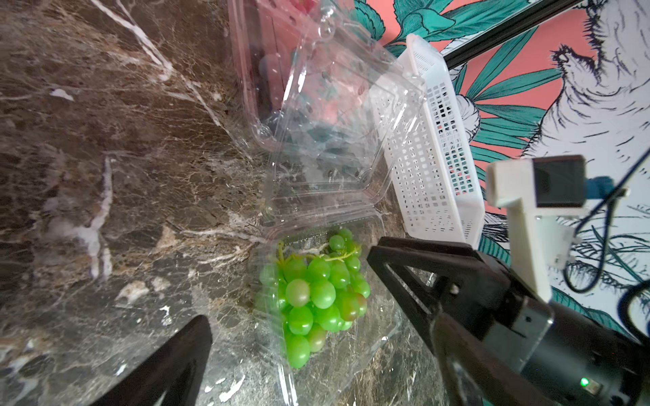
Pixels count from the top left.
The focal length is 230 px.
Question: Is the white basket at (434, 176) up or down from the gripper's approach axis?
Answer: down

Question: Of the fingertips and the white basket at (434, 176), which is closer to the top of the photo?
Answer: the white basket at (434, 176)

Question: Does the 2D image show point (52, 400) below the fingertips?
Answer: yes

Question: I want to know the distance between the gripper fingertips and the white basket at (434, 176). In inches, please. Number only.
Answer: 13.0

